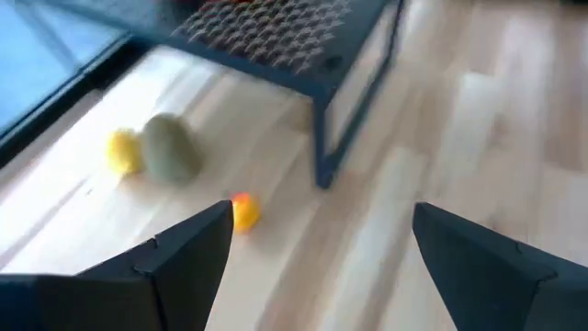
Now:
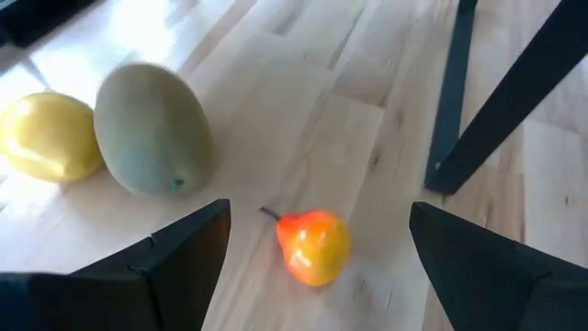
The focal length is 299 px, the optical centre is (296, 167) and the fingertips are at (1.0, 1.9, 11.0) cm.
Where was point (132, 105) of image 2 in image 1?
[157, 139]
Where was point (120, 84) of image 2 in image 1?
[152, 128]
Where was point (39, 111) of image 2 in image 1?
[116, 141]
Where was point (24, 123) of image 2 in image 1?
[109, 147]
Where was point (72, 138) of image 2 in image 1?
[130, 153]
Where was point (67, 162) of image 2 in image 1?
[128, 164]
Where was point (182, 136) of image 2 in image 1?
[180, 155]
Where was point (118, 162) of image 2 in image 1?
[151, 166]
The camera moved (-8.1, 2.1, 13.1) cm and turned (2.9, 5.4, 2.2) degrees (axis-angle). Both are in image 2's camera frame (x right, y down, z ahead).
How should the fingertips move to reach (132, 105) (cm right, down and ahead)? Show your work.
Same point in image 1: (157, 139)
Lens distortion: small
Without the rotation = (157, 139) rotated by (-2.9, -5.4, -2.2) degrees = (121, 159)
Disparity in y = 159 − 105 = 54 px
Pixels from centre = 159 − 167 = -8 px
Depth = (focal length × move down − pixels from centre × move ahead) / disparity = (299 × 2.1 − (-8) × 13.1) / 54 = (627.9 − (-104.8)) / 54 = 732.7 / 54 = 13.6 cm
Right of the camera = (x − centre x) × depth / focal length = (132 − 296) × 13.6 / 299 = -7.5 cm
Down from the camera = (y − centre y) × depth / focal length = (105 − 167) × 13.6 / 299 = -2.8 cm
Offset = (right, down, depth) − fingertips = (-7.5, -2.8, 13.6) − (1.0, 1.9, 11.0) = (-8.5, -4.7, 2.6) cm
Would the fingertips close on that exact spot? no
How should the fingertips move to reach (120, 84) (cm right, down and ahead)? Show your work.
Same point in image 1: (152, 128)
Lens distortion: small
Without the rotation = (152, 128) rotated by (-2.9, -5.4, -2.2) degrees = (115, 148)
Disparity in y = 148 − 84 = 64 px
Pixels from centre = 148 − 167 = -19 px
Depth = (focal length × move down − pixels from centre × move ahead) / disparity = (299 × 2.1 − (-19) × 13.1) / 64 = (627.9 − (-248.9)) / 64 = 876.8 / 64 = 13.7 cm
Right of the camera = (x − centre x) × depth / focal length = (120 − 296) × 13.7 / 299 = -8.1 cm
Down from the camera = (y − centre y) × depth / focal length = (84 − 167) × 13.7 / 299 = -3.8 cm
Offset = (right, down, depth) − fingertips = (-8.1, -3.8, 13.7) − (1.0, 1.9, 11.0) = (-9.1, -5.7, 2.7) cm
Would the fingertips close on that exact spot? no
